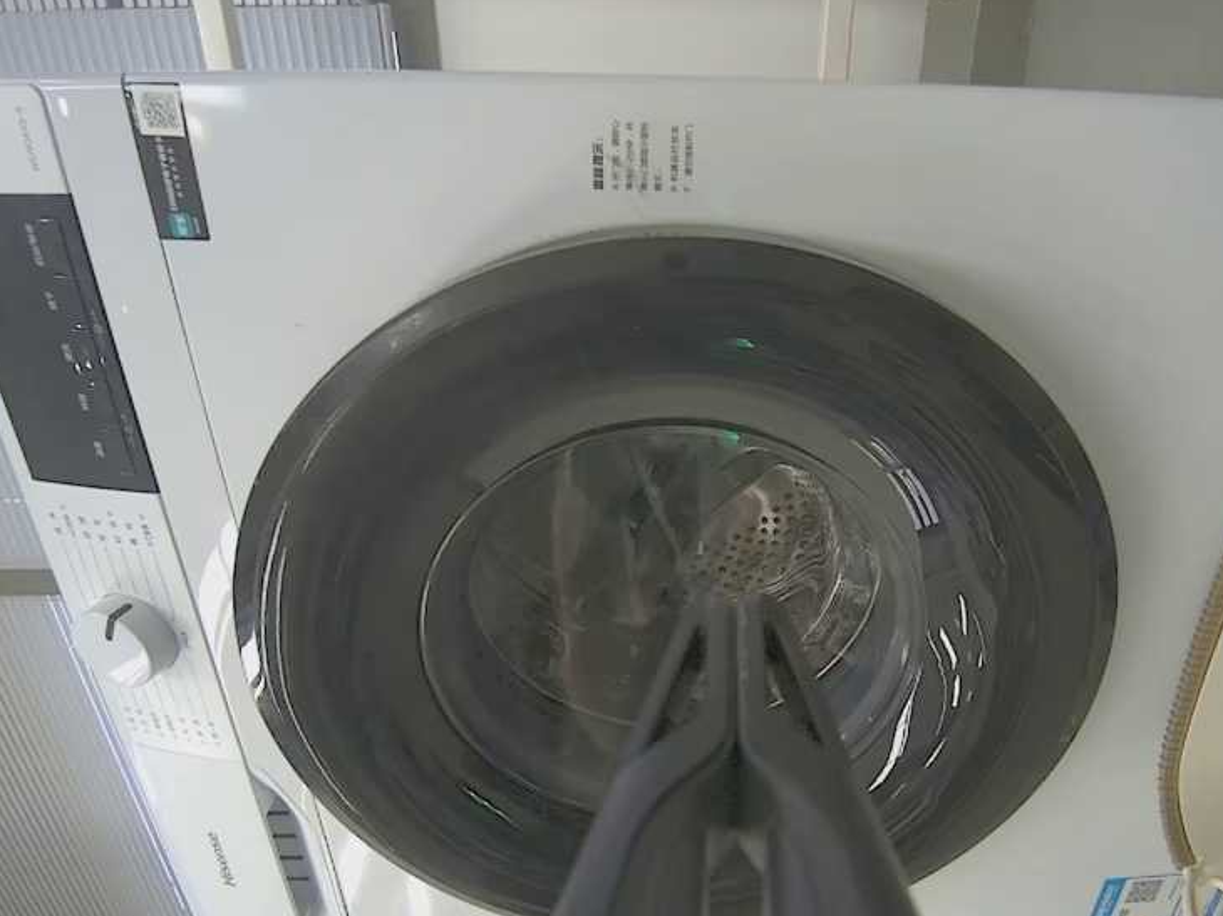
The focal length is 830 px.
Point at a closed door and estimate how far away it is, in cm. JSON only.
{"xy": [344, 436], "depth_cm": 37.6}
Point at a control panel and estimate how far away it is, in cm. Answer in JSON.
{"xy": [41, 335], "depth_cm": 39.0}
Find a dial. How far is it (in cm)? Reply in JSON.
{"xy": [126, 638], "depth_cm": 44.8}
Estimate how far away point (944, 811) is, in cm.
49.4
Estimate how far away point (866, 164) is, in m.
0.359
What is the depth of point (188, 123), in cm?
34.5
